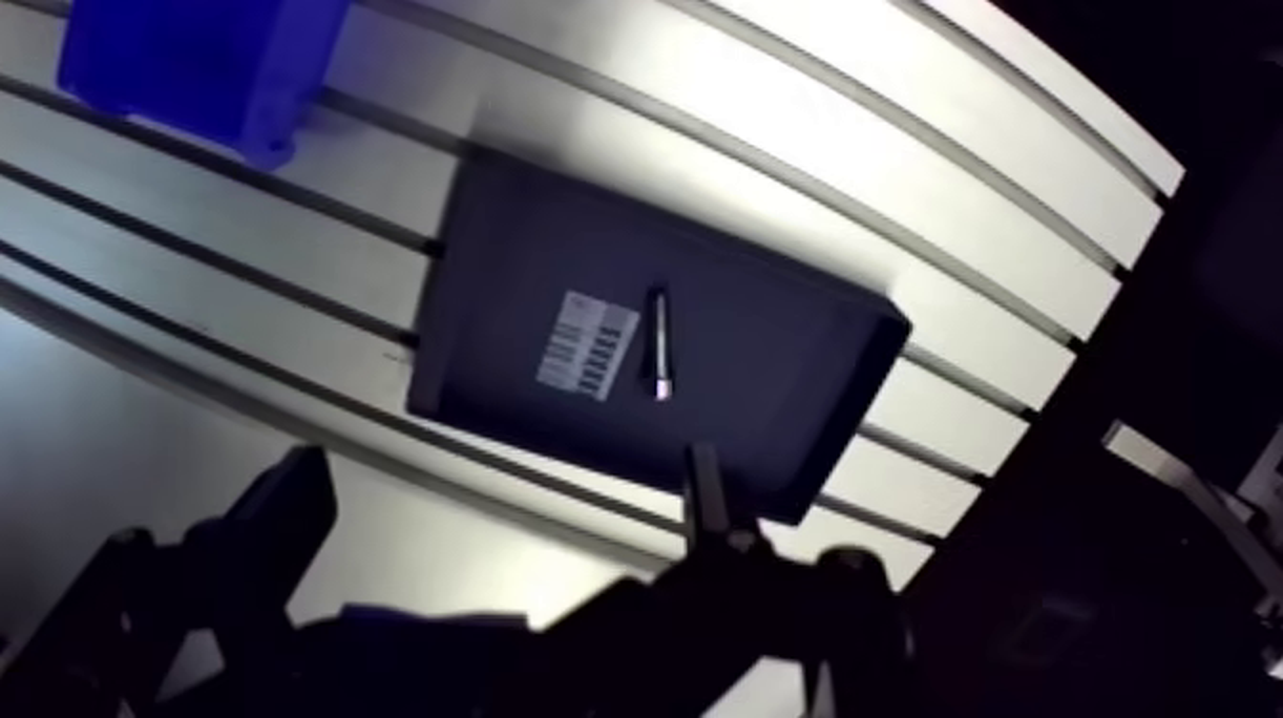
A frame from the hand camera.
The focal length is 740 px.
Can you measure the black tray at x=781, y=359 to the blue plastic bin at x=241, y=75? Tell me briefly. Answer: Best guess: 12 inches.
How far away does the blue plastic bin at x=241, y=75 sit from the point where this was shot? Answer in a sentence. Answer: I'd say 11 inches.
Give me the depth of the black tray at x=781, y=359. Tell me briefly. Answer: Around 14 inches.
